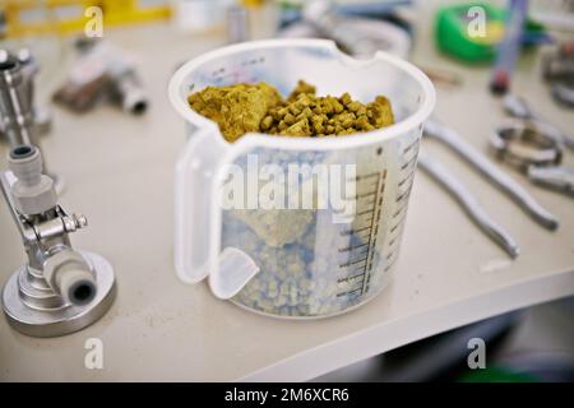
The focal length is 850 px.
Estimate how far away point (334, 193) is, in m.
0.404
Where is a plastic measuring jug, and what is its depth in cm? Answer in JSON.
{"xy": [295, 231], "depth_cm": 41.6}
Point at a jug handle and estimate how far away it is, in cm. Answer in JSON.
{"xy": [204, 219], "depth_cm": 39.8}
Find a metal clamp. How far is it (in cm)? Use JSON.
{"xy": [526, 144], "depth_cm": 59.7}
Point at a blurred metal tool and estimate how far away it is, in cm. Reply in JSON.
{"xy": [491, 172], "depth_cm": 56.0}
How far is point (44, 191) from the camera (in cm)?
42.3
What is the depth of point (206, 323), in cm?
45.1
